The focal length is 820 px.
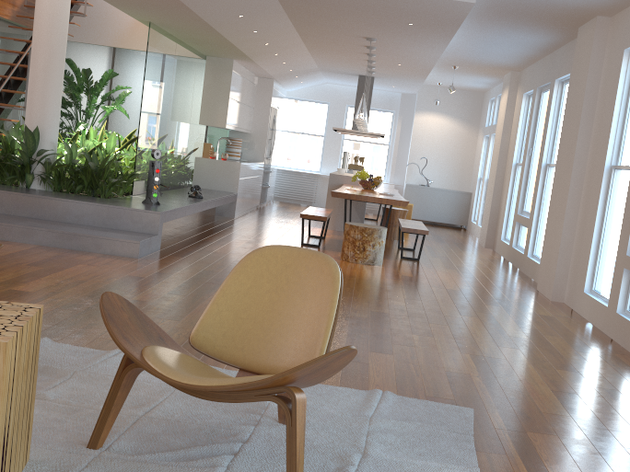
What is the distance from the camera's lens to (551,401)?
13.7ft

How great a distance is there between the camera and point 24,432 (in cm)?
256

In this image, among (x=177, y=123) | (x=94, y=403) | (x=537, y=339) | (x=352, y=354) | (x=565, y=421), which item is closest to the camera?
(x=352, y=354)

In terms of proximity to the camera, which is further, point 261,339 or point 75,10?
point 75,10

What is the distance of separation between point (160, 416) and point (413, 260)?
21.7ft

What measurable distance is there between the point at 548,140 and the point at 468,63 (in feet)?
9.48

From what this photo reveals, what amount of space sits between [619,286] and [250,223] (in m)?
6.36

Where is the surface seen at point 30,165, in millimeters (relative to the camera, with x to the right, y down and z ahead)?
(-2846, -710, 8352)

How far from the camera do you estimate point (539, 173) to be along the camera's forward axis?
9737 mm

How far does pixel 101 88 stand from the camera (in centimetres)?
1146

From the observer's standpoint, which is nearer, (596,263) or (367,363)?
(367,363)

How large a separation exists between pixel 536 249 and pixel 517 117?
2.93m

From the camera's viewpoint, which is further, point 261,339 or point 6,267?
point 6,267

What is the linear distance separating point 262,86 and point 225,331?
38.1 ft

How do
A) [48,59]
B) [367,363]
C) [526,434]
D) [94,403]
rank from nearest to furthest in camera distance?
[94,403], [526,434], [367,363], [48,59]

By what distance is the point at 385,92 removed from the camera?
16728 millimetres

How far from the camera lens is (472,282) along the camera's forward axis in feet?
27.3

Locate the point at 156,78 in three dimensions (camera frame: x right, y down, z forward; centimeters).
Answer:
(-181, -180, 945)

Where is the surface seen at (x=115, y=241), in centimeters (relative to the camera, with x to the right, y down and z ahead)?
(-172, 5, 714)

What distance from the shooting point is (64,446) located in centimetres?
282

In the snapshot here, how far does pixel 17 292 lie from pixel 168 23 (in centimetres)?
454

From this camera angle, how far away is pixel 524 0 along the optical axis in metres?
7.29

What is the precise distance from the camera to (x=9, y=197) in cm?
778
